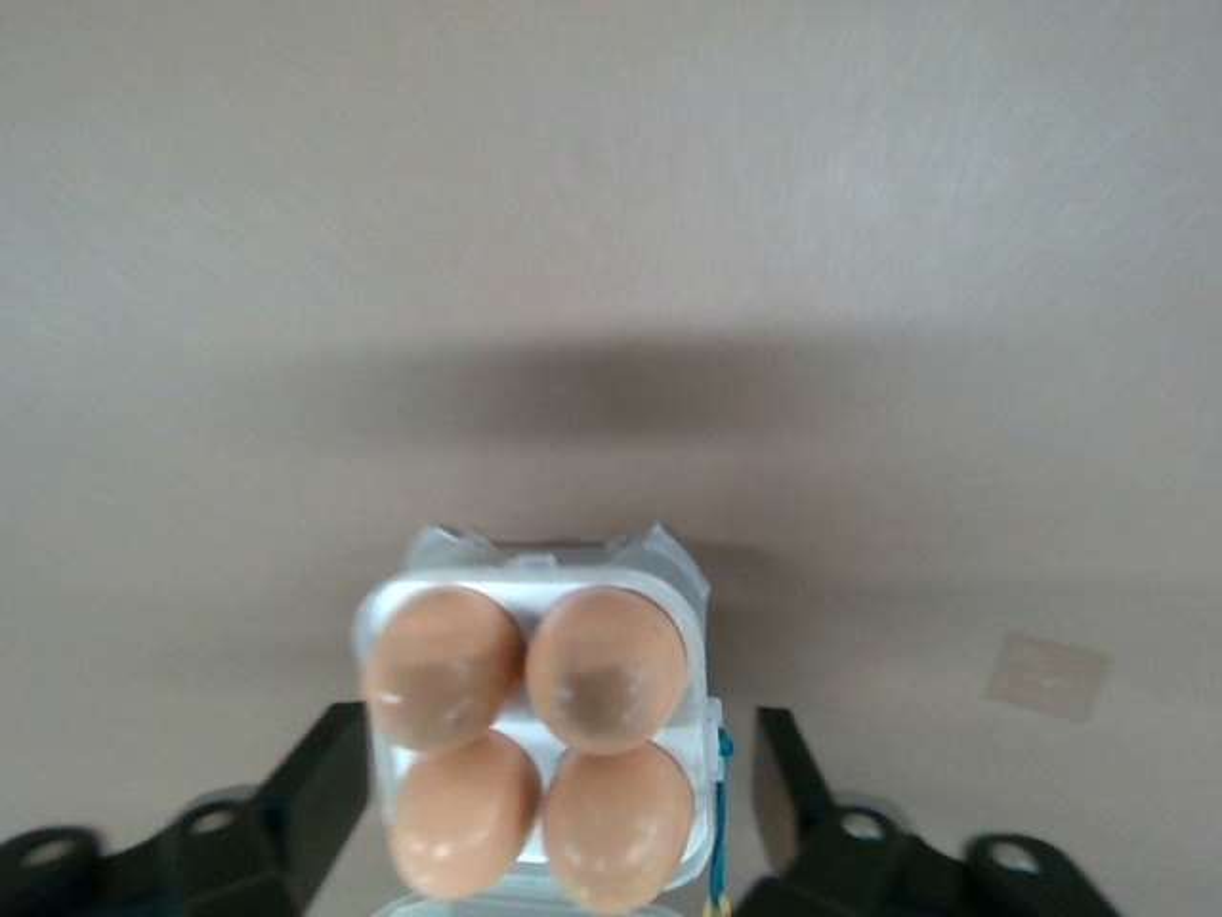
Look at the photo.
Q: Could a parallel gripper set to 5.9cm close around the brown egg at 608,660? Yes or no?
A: yes
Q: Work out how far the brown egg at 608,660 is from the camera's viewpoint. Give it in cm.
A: 18.4cm
